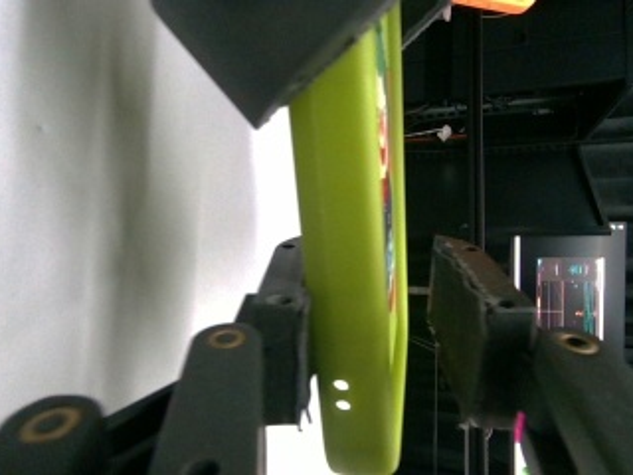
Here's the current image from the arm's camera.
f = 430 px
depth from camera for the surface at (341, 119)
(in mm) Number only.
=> 71
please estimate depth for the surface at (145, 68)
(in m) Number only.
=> 0.129
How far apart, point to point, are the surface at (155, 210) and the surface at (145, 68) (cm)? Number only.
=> 4.2
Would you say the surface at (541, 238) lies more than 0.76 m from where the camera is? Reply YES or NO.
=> YES.
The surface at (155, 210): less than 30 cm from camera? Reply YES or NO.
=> YES.
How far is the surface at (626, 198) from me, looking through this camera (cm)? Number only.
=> 205.5
